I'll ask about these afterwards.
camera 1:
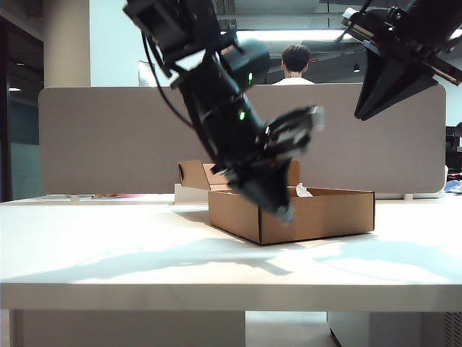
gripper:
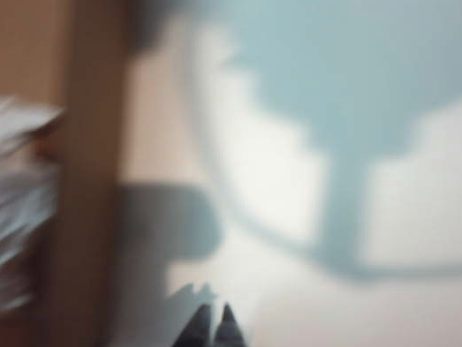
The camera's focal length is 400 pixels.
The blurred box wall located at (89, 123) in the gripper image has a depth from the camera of 0.119 m.
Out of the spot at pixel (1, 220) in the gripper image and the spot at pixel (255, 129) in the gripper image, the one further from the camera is the spot at pixel (255, 129) in the gripper image.
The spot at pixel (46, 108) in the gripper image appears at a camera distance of 0.144 m.
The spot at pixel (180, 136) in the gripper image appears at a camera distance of 0.147 m.
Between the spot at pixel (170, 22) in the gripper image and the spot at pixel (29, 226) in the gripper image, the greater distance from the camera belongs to the spot at pixel (170, 22) in the gripper image.
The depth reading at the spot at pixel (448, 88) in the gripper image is 0.159 m.
